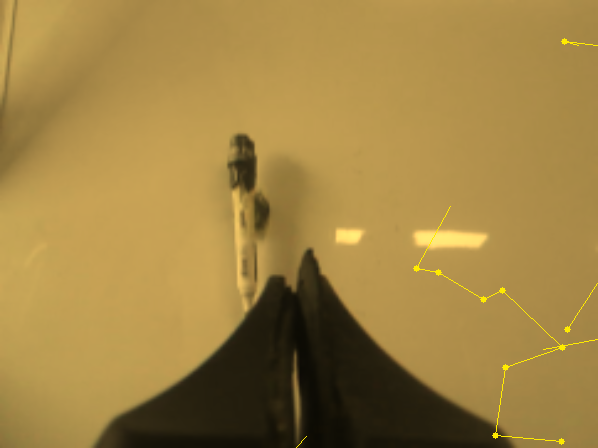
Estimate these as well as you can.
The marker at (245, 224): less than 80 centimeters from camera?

yes

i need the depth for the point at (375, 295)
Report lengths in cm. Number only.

35

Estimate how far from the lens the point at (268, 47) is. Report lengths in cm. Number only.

38

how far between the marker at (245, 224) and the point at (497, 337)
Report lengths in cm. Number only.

21

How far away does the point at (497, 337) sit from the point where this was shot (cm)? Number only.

34

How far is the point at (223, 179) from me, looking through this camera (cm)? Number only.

37

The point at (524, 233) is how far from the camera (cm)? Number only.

36

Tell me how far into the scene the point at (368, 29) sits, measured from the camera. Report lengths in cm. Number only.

39

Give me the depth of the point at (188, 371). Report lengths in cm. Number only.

34

